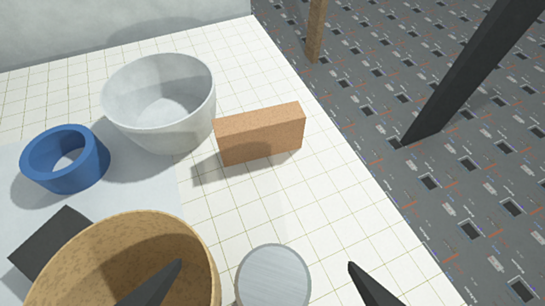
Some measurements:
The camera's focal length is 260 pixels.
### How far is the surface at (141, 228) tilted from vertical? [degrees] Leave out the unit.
5

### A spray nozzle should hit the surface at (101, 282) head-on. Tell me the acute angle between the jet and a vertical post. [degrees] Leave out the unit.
80

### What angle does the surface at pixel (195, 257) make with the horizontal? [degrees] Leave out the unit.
75

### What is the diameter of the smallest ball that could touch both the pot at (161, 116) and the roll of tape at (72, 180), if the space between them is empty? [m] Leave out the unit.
0.03

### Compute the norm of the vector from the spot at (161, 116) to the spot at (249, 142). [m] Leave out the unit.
0.20

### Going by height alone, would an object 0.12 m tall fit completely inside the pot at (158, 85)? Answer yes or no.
no

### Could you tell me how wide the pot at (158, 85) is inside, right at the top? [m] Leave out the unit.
0.16

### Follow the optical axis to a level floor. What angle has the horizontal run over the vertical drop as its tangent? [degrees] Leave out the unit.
34

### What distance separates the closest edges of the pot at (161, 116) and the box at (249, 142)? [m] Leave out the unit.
0.02

